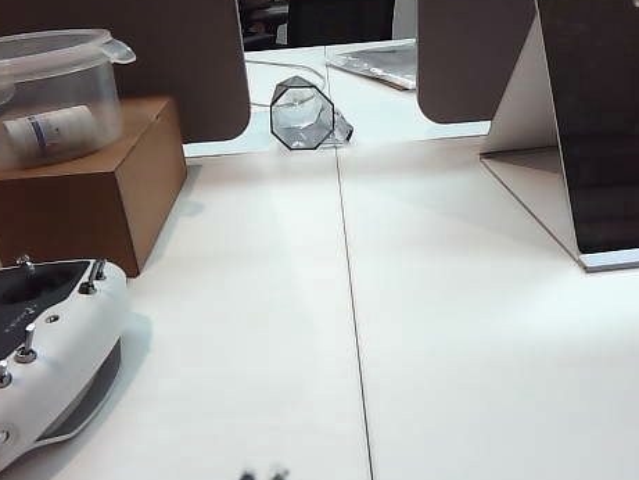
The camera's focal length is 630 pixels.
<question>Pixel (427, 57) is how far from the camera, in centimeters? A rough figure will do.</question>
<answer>71</answer>
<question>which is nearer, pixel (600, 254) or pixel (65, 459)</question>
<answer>pixel (65, 459)</answer>
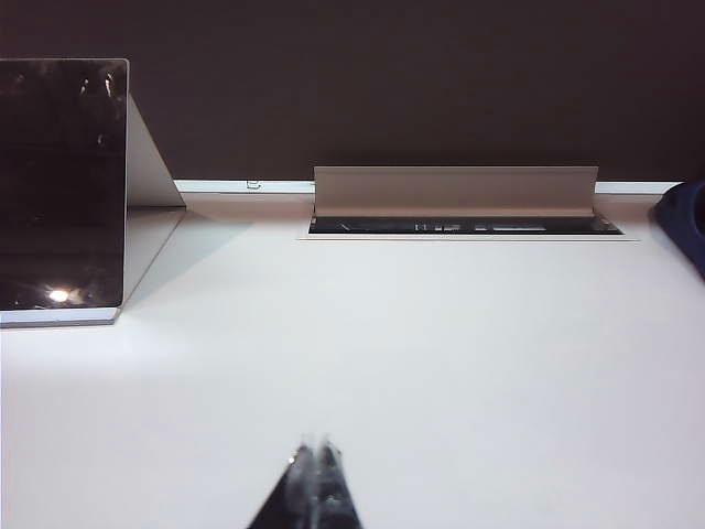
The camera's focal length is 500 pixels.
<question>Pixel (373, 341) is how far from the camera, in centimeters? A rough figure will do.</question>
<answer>41</answer>
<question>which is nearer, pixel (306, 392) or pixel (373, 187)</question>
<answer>pixel (306, 392)</answer>
